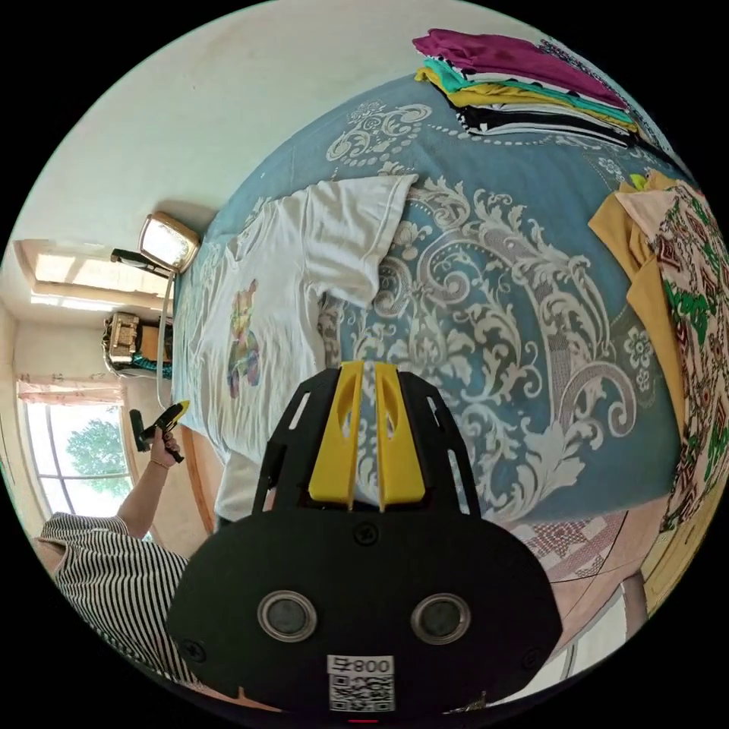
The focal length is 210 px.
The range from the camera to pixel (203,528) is two hundred twenty-nine centimetres.
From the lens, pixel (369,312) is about twenty-six centimetres away.
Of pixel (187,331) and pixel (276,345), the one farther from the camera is pixel (187,331).
